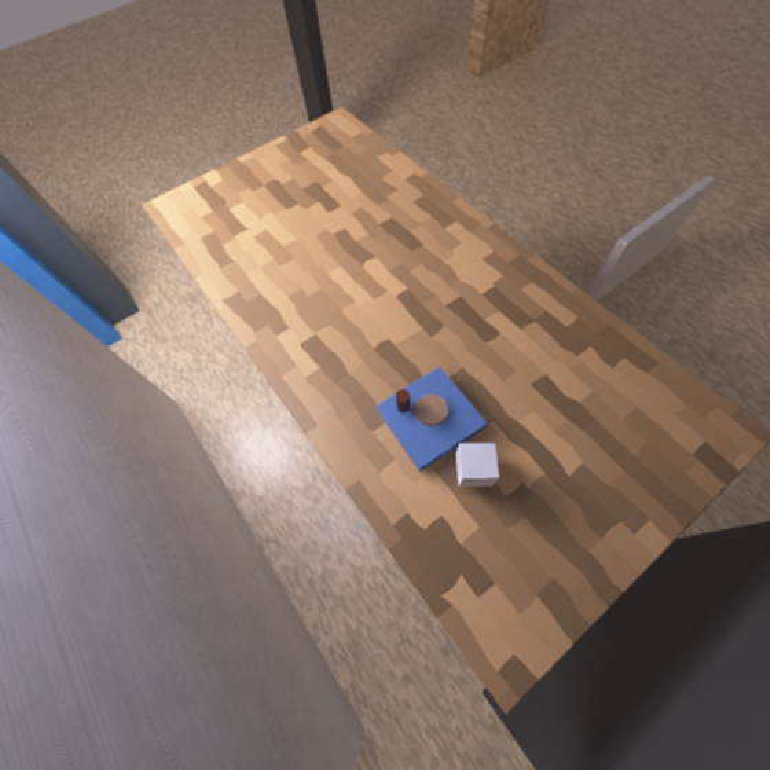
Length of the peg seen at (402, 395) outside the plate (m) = 0.045
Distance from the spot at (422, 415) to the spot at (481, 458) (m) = 0.118
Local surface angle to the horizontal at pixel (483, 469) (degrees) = 0
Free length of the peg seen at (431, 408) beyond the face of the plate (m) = 0.009
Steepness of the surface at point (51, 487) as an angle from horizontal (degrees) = 90
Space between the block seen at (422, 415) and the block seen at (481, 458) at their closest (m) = 0.008
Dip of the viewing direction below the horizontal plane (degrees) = 63
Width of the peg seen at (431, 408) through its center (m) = 0.055
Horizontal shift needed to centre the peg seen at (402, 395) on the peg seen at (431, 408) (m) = 0.048
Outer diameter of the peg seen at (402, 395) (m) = 0.023
